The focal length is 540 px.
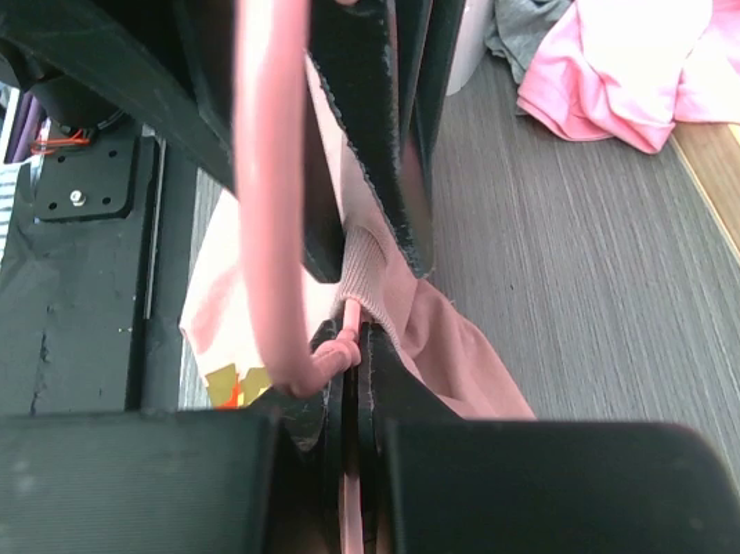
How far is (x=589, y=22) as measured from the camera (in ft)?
1.15

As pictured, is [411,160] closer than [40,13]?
No

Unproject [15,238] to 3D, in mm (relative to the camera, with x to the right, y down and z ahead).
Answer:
(-254, -28, 382)

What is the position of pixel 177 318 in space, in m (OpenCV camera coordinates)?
(-0.129, 0.028, 0.361)

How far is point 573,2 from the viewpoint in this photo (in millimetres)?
351

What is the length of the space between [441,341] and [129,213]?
0.786 ft

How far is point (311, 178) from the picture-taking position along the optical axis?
0.439ft

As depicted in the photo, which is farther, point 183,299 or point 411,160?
point 183,299

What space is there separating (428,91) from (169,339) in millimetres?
281

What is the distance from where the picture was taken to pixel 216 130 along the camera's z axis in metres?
0.10

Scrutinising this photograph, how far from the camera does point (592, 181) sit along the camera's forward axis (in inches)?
14.48

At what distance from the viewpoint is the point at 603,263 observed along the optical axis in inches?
13.61

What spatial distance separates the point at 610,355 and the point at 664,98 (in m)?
0.17

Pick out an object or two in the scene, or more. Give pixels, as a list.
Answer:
- hanger [266,149]

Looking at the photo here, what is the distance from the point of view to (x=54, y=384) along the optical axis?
0.34 meters

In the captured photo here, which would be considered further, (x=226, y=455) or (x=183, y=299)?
(x=183, y=299)

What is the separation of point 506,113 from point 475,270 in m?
0.13

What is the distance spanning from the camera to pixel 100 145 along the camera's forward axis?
0.40 metres
